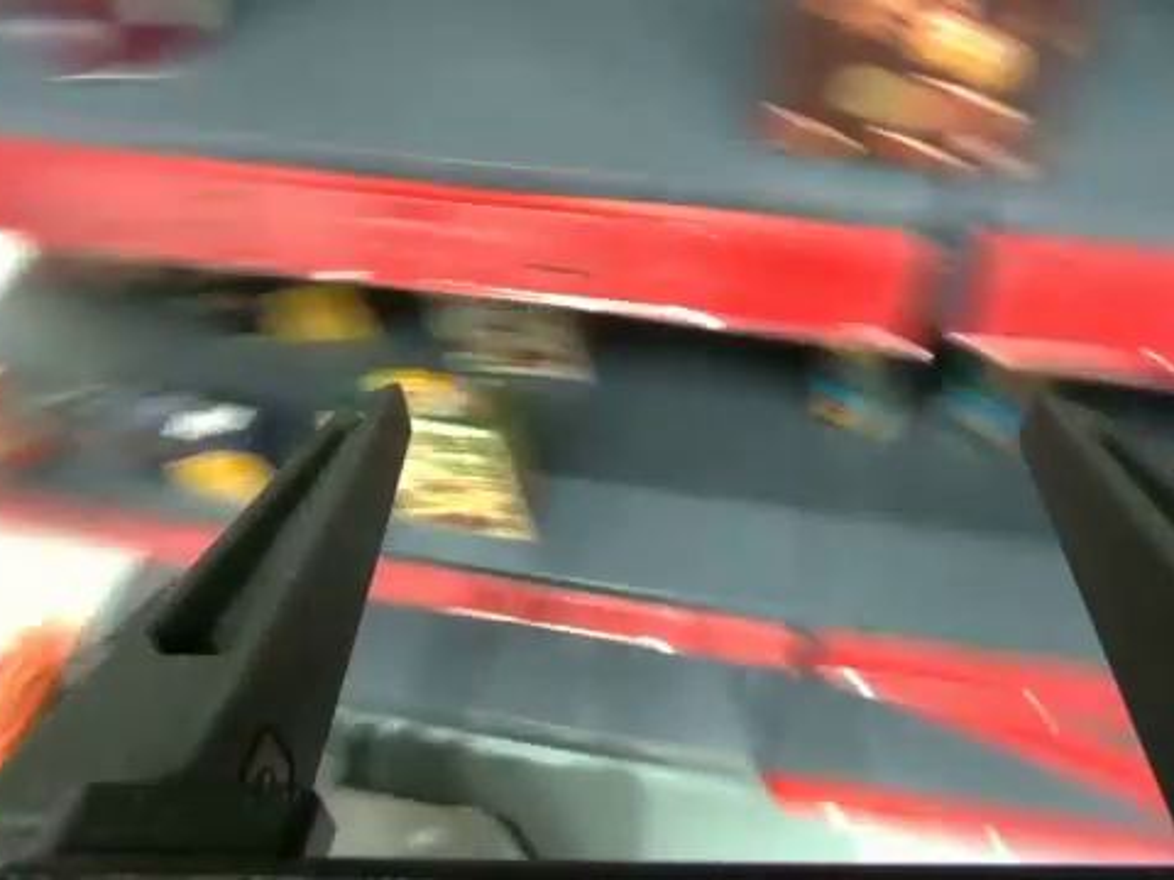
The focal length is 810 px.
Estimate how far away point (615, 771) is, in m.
1.007
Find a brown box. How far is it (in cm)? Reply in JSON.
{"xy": [920, 77], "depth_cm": 24.1}
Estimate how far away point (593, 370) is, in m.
0.724
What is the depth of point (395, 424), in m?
0.117
